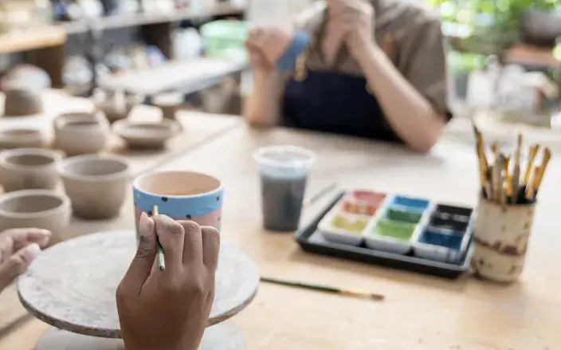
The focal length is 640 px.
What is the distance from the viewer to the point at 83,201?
1.27m

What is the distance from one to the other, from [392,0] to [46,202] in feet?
4.77

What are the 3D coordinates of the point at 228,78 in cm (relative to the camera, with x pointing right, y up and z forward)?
(-42, 76, 507)

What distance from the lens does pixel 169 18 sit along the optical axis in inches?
176

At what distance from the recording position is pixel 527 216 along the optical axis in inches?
42.5

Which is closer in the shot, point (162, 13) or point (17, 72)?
point (17, 72)

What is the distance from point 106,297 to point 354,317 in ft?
1.26

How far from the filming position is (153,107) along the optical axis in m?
2.26

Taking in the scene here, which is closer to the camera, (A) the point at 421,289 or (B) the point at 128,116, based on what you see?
(A) the point at 421,289

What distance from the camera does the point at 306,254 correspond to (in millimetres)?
1194

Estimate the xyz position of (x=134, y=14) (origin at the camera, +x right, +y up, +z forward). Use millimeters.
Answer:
(-963, 1054, 4194)

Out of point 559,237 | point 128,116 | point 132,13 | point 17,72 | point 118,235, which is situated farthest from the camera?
point 132,13

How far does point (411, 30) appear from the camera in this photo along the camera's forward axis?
2111 millimetres

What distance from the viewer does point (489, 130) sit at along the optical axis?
4.67m

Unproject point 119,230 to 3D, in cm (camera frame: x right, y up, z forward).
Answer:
(-29, -10, 113)

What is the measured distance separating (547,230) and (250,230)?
624 millimetres

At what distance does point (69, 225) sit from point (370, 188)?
0.70 metres

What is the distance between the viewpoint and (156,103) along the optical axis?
2.03 metres

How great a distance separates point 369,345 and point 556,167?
1.13m

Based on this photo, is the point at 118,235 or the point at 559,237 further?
the point at 559,237

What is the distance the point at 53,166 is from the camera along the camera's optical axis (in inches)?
54.2

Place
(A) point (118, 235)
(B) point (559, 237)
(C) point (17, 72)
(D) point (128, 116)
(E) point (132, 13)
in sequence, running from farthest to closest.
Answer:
(E) point (132, 13) → (C) point (17, 72) → (D) point (128, 116) → (B) point (559, 237) → (A) point (118, 235)

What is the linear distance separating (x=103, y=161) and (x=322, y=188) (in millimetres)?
517
